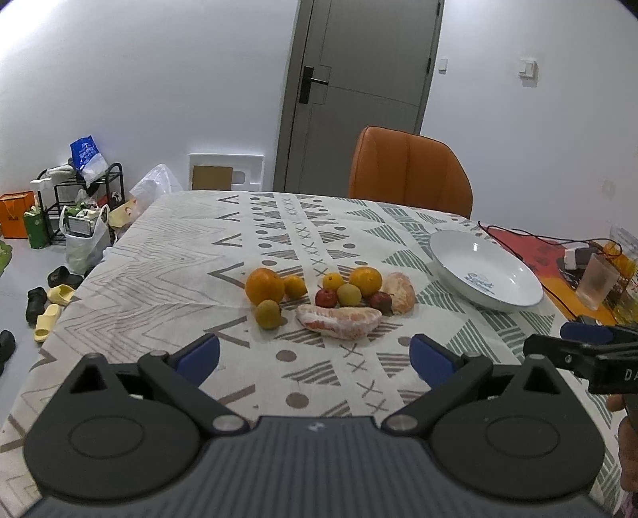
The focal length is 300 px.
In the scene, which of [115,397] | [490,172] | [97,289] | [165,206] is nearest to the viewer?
[115,397]

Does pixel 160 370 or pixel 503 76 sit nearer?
pixel 160 370

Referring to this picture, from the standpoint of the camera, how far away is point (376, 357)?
0.269 m

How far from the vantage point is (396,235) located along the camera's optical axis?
49.9 cm

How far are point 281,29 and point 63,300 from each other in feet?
6.135

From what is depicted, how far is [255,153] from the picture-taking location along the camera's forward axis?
65.02 inches

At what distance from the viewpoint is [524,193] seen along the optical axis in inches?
37.71

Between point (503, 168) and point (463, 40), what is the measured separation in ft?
2.753

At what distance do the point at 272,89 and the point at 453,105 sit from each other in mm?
1026

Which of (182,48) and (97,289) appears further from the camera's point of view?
(182,48)

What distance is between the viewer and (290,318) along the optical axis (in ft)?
0.976

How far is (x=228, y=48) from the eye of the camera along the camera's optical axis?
127.5 cm

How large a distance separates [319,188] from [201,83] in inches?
38.71

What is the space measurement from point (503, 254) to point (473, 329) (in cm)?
21.7

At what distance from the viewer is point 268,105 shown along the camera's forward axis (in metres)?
1.511

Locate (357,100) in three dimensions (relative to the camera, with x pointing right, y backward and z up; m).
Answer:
(0.251, -1.565, 0.992)

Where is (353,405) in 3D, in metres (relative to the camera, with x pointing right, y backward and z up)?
(0.031, -0.218, -0.111)

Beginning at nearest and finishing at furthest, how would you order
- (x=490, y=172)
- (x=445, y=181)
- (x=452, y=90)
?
(x=445, y=181) < (x=490, y=172) < (x=452, y=90)

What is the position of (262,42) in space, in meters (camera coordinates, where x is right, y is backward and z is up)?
(-0.299, -1.290, 1.252)

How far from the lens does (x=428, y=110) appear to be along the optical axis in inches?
63.19

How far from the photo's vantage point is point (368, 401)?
223 mm

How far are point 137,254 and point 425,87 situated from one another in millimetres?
1894

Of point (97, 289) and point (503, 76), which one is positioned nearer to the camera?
point (97, 289)
